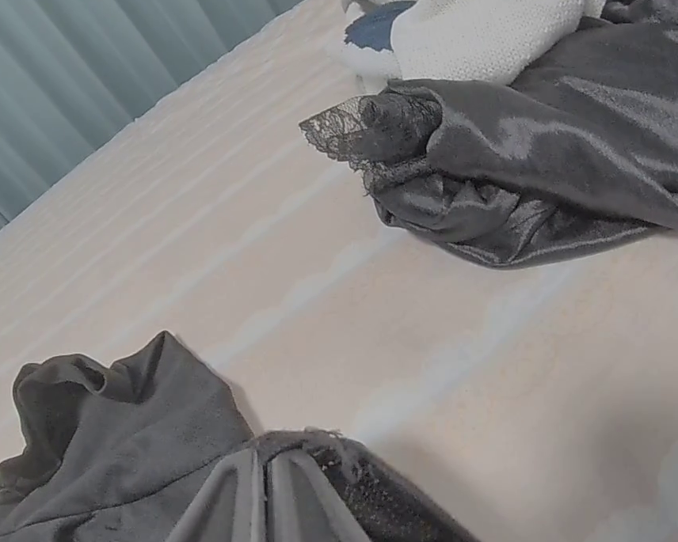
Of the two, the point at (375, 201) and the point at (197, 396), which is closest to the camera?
The point at (197, 396)
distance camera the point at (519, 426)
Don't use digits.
Twelve centimetres
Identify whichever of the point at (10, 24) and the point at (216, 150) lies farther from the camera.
The point at (10, 24)
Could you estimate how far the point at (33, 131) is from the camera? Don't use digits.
One hundred seven centimetres
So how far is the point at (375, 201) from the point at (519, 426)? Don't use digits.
Twelve centimetres
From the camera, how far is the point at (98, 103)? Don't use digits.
One hundred twelve centimetres
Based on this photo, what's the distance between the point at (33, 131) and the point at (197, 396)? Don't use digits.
One hundred forty centimetres
